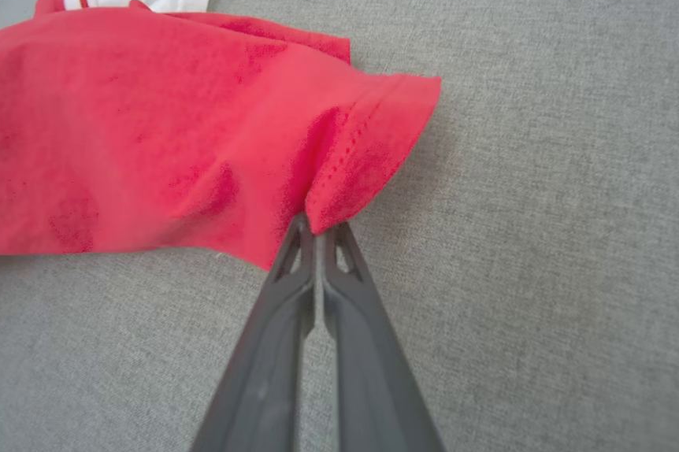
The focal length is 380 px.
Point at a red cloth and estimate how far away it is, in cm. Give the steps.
Position in the image: (148, 131)
Edges: (128, 8), (141, 250)
Size in the image = sqrt((141 - 128)**2 + (250 - 8)**2) = 242 px
Actual size ~ 9.8 cm
Distance = focal length * actual size / size in the image = 380 * 9.8 / 242 = 15.4 cm
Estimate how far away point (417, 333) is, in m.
0.120
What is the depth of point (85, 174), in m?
0.157
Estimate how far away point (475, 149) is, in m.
0.139
